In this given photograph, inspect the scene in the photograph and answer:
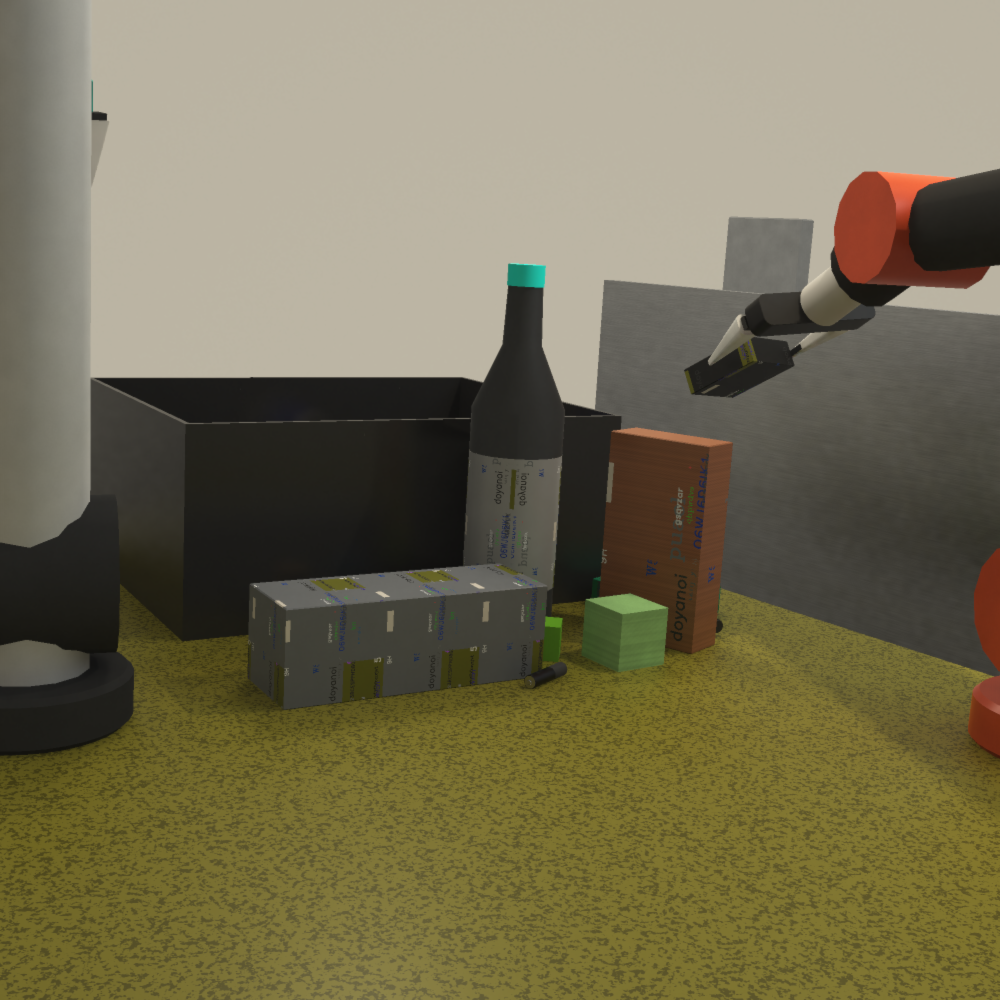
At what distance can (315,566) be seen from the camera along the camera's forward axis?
1.10m

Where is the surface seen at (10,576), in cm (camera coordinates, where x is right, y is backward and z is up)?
(-29.1, -81.0, -4.5)

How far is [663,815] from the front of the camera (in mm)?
786

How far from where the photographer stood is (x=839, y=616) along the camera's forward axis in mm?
1528

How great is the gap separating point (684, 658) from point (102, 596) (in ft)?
1.55

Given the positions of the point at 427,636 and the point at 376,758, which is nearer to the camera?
the point at 376,758

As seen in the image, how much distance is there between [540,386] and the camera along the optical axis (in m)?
1.08

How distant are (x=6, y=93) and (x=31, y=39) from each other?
0.106 ft

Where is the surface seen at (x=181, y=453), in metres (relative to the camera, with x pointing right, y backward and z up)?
(-0.242, -1.036, 0.035)

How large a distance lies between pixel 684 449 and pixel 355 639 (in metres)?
0.32

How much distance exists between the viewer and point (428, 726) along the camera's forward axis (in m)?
0.91

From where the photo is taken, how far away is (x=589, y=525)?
123.0cm

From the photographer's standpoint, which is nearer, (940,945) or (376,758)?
(940,945)

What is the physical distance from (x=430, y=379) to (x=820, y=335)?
0.41 metres

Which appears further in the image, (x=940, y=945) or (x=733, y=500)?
(x=733, y=500)

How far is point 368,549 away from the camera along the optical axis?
3.682 feet

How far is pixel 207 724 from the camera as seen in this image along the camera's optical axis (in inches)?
34.88
